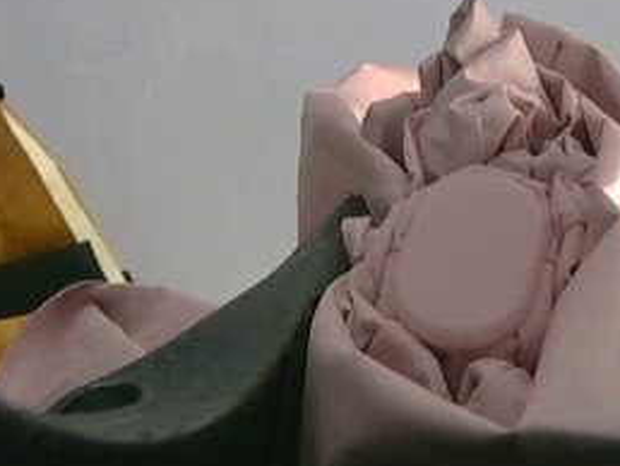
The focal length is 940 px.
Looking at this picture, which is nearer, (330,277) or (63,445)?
(63,445)

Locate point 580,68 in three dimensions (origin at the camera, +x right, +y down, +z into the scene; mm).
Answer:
(39, -23, 131)

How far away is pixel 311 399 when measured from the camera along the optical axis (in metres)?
0.092

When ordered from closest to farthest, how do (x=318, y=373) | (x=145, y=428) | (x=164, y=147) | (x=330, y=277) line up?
1. (x=145, y=428)
2. (x=318, y=373)
3. (x=330, y=277)
4. (x=164, y=147)

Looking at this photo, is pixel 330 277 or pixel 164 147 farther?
pixel 164 147

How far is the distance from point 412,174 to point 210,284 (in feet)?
2.456

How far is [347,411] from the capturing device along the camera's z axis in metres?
0.090

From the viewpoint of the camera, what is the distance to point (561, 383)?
8.8 cm

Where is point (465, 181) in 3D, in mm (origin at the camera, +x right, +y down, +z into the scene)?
(18, -6, 111)

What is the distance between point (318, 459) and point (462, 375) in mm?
19

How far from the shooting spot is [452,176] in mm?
113

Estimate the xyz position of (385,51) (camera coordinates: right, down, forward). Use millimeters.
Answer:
(71, -174, 899)

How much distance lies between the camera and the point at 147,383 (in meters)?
0.086

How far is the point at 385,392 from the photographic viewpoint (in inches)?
3.55

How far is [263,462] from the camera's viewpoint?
0.250 ft

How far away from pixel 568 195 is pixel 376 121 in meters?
0.035

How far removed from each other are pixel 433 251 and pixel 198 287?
764 mm

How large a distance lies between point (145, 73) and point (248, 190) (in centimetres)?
14.1

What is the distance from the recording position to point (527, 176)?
0.371ft

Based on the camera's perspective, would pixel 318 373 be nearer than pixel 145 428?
No

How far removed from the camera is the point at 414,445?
8.8 cm

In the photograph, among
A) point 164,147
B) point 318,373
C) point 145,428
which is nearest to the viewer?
point 145,428
